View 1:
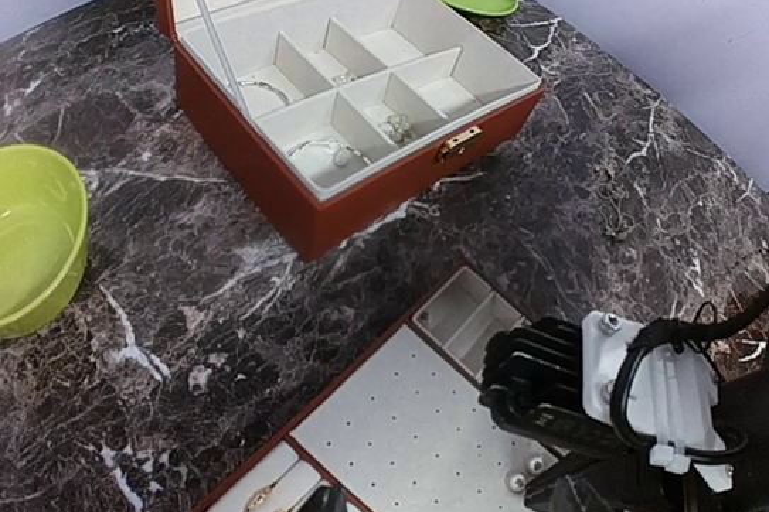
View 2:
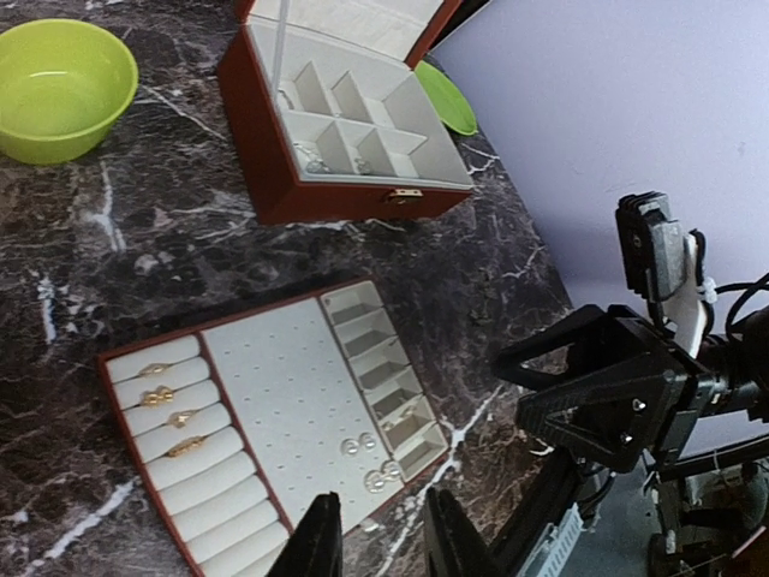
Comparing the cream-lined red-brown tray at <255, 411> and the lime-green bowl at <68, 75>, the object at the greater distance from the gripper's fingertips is the lime-green bowl.
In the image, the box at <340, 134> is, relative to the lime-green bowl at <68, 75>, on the right.
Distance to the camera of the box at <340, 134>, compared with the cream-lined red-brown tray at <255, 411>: farther.
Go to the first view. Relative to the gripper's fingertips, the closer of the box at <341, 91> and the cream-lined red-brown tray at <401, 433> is the cream-lined red-brown tray.
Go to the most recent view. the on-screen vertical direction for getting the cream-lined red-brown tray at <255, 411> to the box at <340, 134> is up
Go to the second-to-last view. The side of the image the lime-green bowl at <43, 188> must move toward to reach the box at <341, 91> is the right.
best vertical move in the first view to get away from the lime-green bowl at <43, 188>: down
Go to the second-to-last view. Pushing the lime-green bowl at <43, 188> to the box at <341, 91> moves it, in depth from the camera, farther
